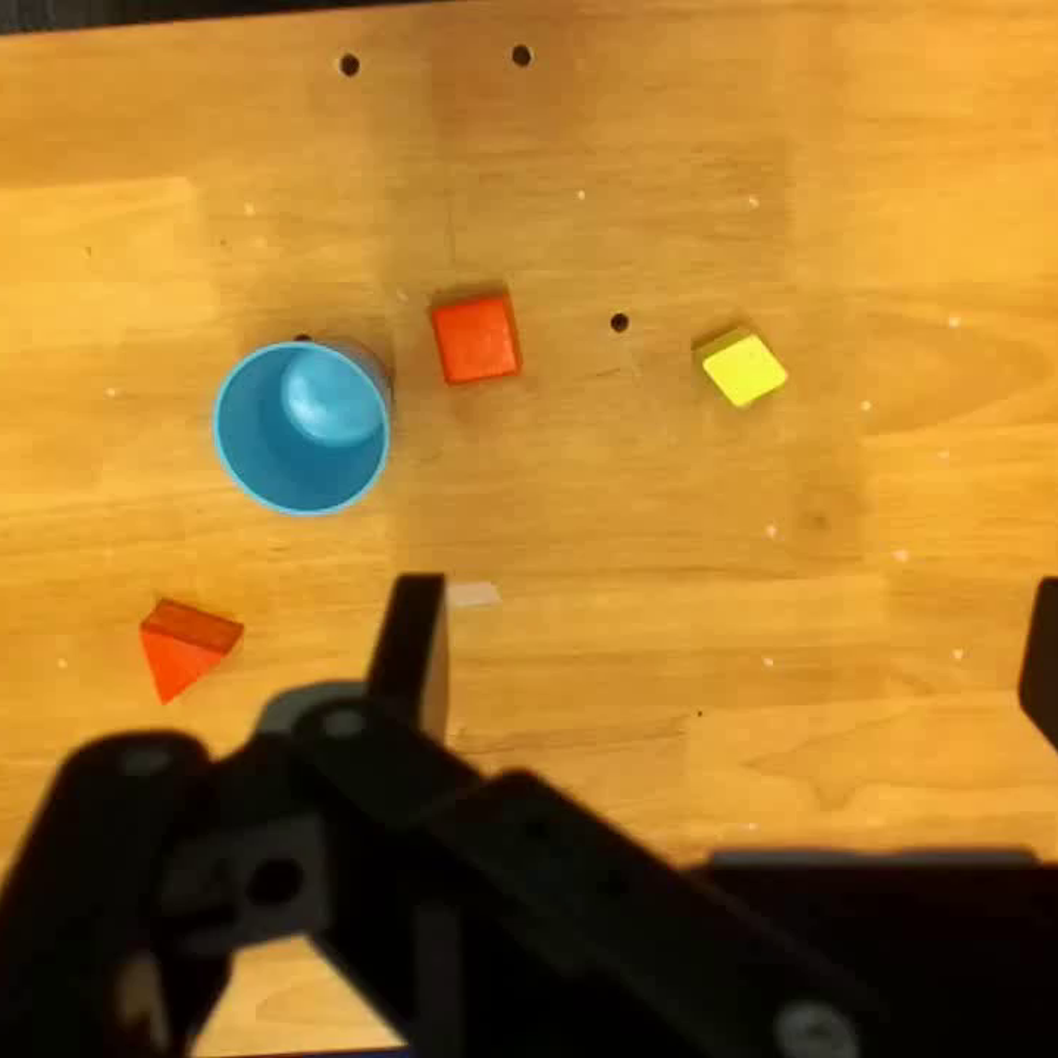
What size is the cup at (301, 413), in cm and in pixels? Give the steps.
Real span ≈ 8.7 cm
Edge pixels: (301, 340), (301, 515)
Span in the image = 515 - 340 = 175 px
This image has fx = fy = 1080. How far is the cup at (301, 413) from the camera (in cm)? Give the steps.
Distance = focal length · real span / span in the image = 1080 · 8.7 / 175 = 53.7 cm
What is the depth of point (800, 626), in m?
0.58
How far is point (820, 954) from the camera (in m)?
0.08
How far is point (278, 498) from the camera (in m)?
0.50
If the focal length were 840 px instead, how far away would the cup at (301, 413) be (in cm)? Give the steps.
Distance = focal length · real span / span in the image = 840 · 8.7 / 175 = 41.8 cm
